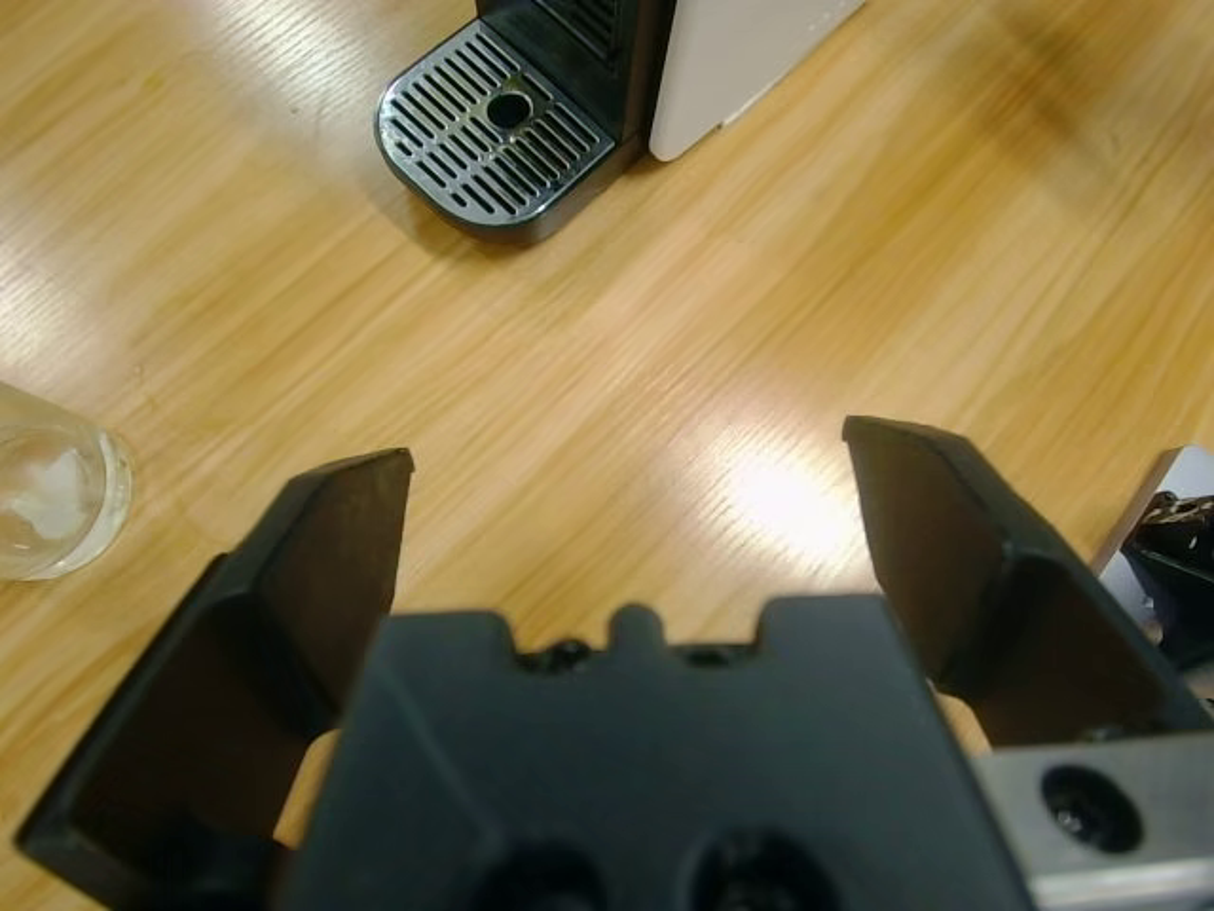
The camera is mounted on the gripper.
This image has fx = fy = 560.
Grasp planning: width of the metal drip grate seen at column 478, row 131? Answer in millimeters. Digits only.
81

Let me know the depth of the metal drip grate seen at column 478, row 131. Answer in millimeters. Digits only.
232

